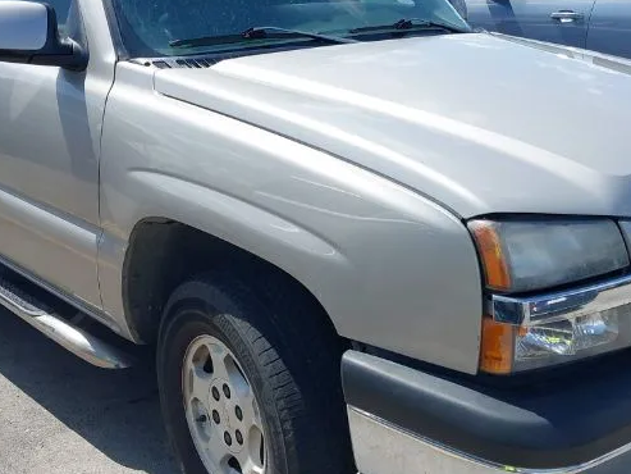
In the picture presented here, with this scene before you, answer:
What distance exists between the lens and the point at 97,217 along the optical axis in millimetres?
2896

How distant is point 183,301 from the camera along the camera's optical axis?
8.67 ft

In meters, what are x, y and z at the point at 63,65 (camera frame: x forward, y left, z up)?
(2.92, 0.80, 0.54)

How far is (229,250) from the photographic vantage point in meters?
2.61

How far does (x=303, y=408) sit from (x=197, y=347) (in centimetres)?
53

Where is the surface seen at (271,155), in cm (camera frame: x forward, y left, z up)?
(230, 11, 20)

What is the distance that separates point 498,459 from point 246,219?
0.83 metres

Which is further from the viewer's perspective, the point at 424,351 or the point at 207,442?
the point at 207,442

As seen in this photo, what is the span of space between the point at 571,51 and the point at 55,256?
6.61 ft

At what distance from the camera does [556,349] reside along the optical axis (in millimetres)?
2050

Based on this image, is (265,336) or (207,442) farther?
(207,442)

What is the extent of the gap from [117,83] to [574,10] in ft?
16.6

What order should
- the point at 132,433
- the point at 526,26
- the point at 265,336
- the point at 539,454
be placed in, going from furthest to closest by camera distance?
the point at 526,26 > the point at 132,433 > the point at 265,336 > the point at 539,454

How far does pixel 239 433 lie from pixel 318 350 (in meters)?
0.48

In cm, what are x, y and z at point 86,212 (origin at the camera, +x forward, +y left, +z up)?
(294, 73, 8)

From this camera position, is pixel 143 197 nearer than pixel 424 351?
No

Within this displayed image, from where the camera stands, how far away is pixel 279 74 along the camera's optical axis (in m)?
2.68

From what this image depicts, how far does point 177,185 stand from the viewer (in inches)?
100

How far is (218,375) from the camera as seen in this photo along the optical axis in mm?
2682

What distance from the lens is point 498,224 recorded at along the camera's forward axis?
1.99 m

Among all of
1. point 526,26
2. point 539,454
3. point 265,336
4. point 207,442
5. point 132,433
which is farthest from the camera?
point 526,26

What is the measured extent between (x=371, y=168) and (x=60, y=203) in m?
1.35

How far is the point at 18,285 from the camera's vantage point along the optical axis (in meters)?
3.88
